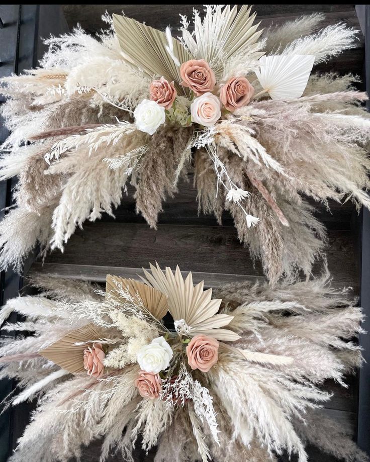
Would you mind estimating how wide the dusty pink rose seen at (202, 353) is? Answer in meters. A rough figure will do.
Approximately 0.08 m.
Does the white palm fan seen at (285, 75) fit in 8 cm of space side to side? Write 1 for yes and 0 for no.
0
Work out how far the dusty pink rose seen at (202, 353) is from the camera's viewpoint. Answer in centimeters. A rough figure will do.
Estimated at 117 cm.
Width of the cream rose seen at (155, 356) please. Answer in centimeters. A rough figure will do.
8 cm, roughly.
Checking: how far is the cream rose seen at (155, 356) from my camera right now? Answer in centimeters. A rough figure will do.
Depth: 118 cm.
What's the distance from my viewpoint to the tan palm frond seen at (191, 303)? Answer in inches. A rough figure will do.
Maybe 49 in.
